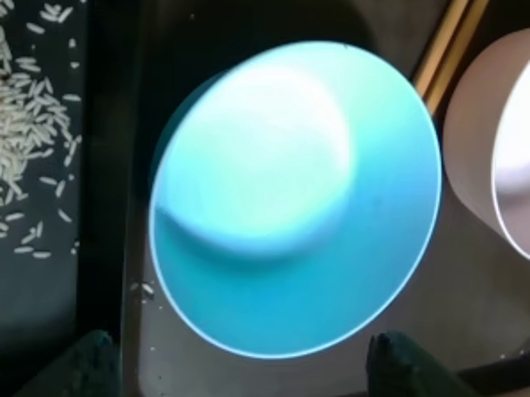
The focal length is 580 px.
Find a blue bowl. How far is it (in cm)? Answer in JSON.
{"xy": [296, 199], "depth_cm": 25.8}
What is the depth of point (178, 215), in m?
0.237
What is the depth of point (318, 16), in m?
0.246
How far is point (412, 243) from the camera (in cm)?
24.0
